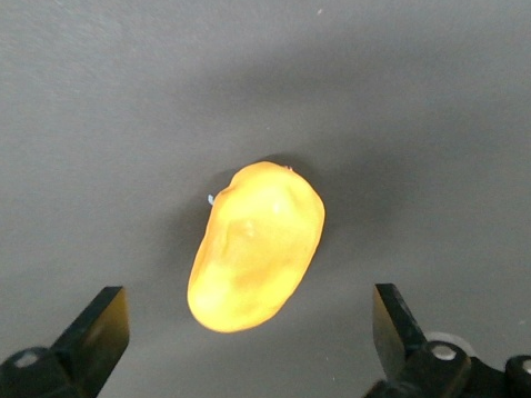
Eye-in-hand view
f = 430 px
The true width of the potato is 5.7 cm.
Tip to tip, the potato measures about 9.1 cm.
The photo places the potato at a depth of 21.1 cm.
